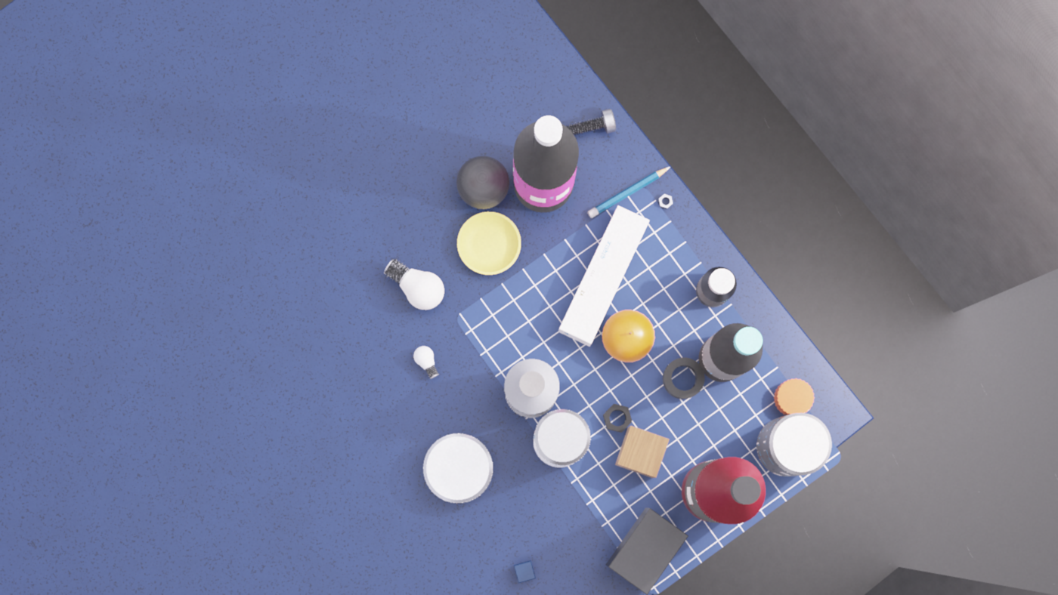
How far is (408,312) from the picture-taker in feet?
6.601

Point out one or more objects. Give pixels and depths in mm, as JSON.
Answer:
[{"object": "bulb", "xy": [426, 360], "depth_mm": 1983}, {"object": "box", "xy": [647, 550], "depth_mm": 1909}]

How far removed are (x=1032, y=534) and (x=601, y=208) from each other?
107.7cm

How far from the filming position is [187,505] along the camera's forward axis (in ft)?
6.494

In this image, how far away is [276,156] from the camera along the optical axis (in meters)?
2.036

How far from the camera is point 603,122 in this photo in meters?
2.023

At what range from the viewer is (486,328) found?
2.009 metres

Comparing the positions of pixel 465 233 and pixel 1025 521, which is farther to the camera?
pixel 1025 521

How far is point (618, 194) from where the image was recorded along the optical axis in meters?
2.025

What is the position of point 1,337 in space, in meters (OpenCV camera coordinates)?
(-0.664, 0.050, 2.004)

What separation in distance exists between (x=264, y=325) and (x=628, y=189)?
1.611 ft

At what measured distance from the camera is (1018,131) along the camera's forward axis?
6.473 ft

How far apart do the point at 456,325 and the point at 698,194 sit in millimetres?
804

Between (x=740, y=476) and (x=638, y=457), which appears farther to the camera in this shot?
(x=638, y=457)

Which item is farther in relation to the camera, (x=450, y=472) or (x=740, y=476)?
(x=450, y=472)

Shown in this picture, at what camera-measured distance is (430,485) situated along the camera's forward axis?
6.402 feet

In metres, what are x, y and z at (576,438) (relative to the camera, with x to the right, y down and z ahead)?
(0.056, 0.166, 1.871)

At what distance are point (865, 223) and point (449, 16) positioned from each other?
0.948 metres
